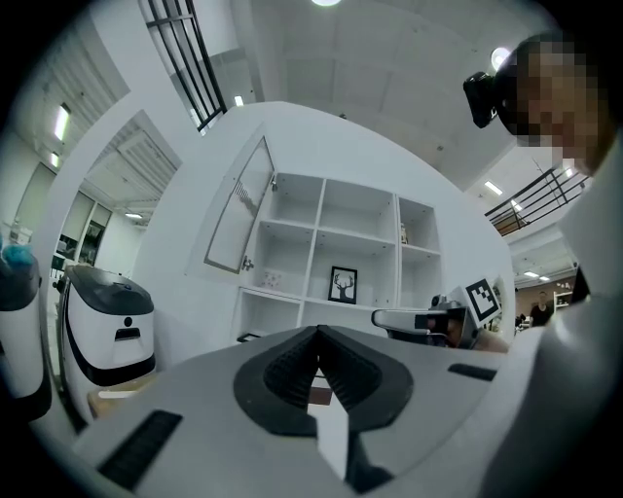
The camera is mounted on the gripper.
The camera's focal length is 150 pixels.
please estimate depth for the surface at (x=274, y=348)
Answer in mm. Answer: 75 millimeters from the camera.
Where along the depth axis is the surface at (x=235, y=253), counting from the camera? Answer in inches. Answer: About 20.0 inches.
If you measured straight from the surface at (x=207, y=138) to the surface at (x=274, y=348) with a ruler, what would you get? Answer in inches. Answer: About 88.2 inches.
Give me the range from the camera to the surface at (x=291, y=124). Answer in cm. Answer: 132.6 centimeters from the camera.
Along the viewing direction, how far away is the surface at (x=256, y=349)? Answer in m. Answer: It's 0.072 meters away.
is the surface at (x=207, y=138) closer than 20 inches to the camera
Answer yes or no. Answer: No.
